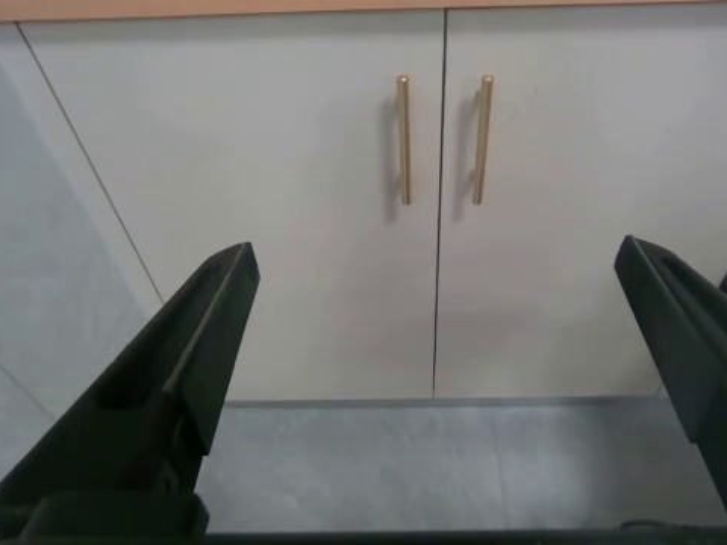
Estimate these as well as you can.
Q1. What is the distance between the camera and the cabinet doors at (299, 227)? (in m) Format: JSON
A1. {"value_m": 0.603}

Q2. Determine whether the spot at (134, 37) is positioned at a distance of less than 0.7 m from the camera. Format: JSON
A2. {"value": true}

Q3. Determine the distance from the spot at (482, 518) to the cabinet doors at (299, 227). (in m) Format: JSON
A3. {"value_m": 0.594}

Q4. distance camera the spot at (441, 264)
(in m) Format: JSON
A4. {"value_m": 0.638}

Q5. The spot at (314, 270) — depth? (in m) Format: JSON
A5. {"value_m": 0.652}

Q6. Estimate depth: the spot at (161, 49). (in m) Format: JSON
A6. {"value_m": 0.463}

